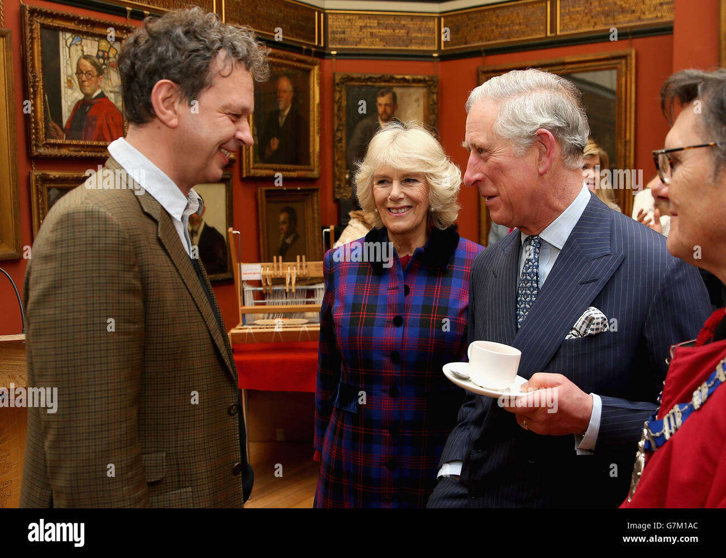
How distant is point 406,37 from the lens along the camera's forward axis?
8648 mm

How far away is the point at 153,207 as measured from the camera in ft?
5.37

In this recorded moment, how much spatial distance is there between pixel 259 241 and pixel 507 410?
6.32 m

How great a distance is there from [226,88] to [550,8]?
726 cm

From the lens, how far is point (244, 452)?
2023mm

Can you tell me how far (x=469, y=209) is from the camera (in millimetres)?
8805

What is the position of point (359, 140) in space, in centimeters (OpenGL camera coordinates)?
(-4, 188, -849)

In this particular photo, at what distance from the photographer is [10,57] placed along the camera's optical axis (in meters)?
5.08

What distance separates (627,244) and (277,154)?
6.38 m

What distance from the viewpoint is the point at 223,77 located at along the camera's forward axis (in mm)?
1763

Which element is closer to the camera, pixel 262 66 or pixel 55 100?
pixel 262 66

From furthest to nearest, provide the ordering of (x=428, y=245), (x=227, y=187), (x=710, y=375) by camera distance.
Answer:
(x=227, y=187) > (x=428, y=245) > (x=710, y=375)

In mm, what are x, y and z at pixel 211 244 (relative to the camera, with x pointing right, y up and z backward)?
(-1741, 394, -7188)

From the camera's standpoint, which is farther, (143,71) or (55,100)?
(55,100)

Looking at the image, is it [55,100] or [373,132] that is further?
[373,132]

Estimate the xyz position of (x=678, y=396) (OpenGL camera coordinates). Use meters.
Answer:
(0.67, -0.25, -1.33)

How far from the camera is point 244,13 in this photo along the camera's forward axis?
7215mm

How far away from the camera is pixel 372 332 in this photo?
265 centimetres

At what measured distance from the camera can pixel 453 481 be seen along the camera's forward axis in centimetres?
210

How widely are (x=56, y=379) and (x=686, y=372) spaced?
1.40 m

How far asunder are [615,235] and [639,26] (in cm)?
652

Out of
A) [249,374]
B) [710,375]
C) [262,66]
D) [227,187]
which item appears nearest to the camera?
[710,375]

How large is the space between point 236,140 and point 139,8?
5.29 metres
